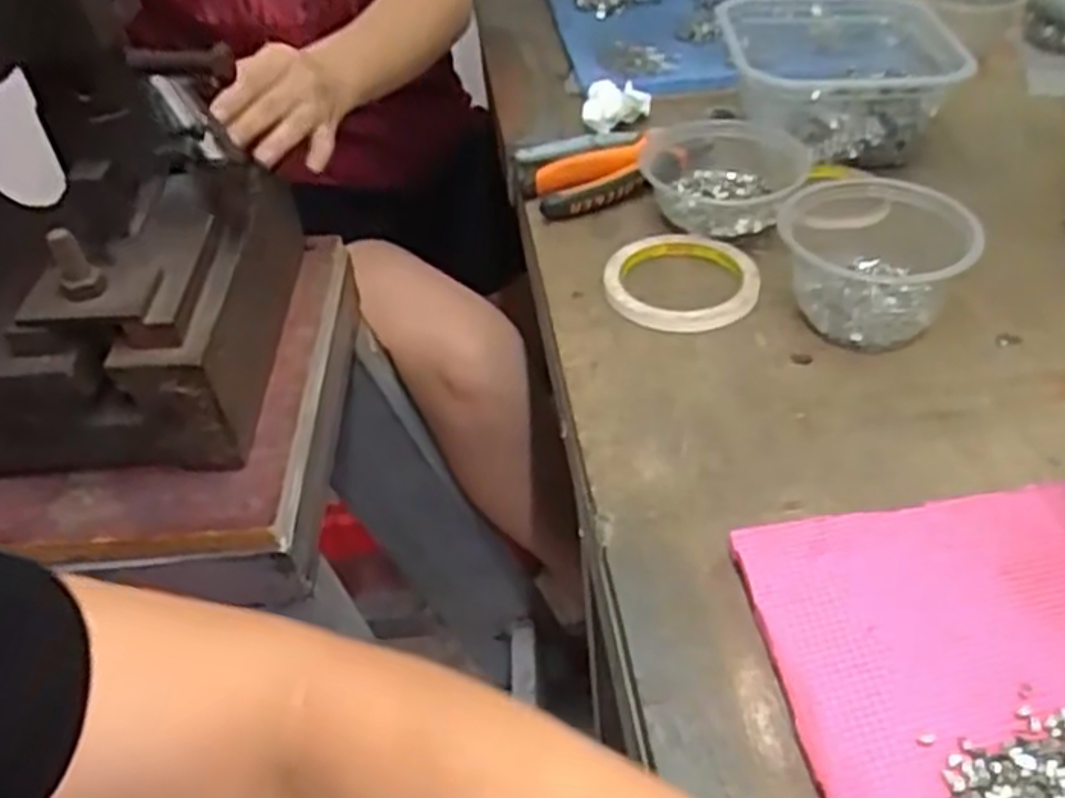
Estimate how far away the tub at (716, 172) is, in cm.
66.4
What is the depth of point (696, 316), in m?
0.597
